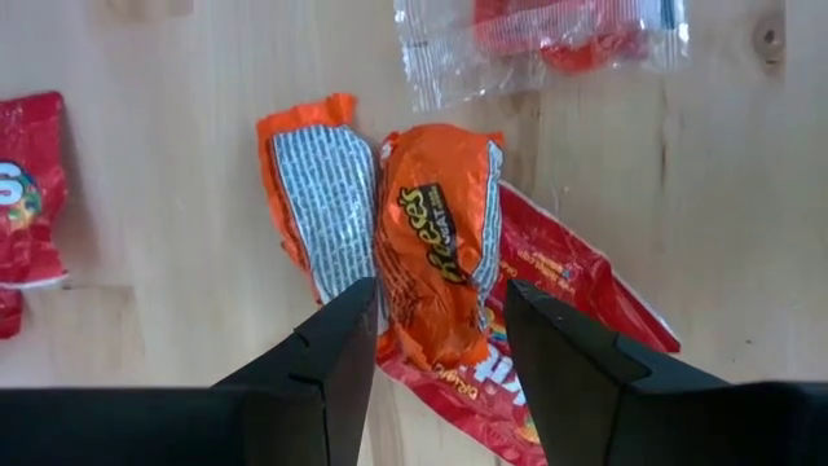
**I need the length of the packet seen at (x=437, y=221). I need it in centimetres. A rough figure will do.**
Approximately 7 centimetres.

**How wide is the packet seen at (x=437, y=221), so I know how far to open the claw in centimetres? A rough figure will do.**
Something like 3 centimetres.

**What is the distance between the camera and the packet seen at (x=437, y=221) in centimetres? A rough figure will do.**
Looks like 12 centimetres.

